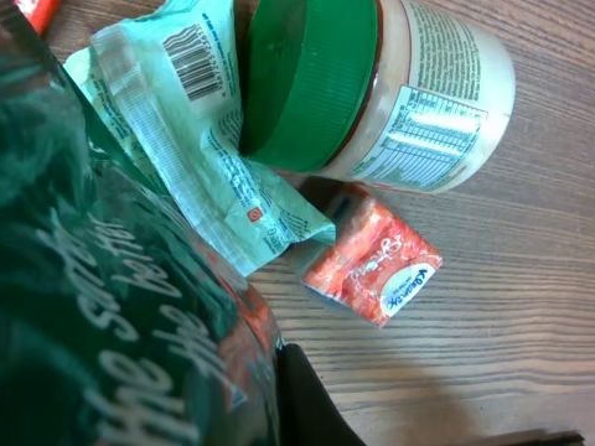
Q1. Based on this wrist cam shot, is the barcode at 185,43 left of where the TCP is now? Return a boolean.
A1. true

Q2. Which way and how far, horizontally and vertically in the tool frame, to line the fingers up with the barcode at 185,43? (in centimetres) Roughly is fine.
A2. 2 cm left / 7 cm up

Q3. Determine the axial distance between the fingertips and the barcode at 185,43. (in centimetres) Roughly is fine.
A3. approximately 7 cm

